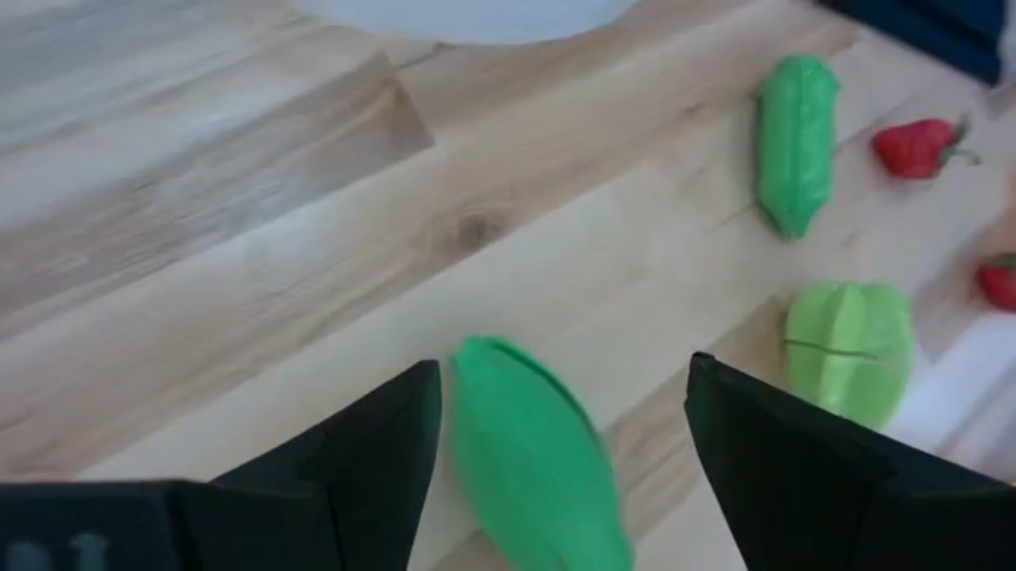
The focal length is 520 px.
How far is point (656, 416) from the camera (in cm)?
21.9
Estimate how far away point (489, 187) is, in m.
0.205
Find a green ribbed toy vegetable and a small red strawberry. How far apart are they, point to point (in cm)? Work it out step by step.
Green ribbed toy vegetable: at (802, 86), depth ≈ 23.9 cm
Small red strawberry: at (915, 148), depth ≈ 27.0 cm
Gap in the image plane ≈ 8.1 cm
Depth gap = 27.0 - 23.9 = 3.1 cm
Total distance = sqrt(gap in the image plane^2 + depth gap^2) = sqrt(8.1^2 + 3.1^2) = 8.7 cm
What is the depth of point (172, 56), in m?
0.171
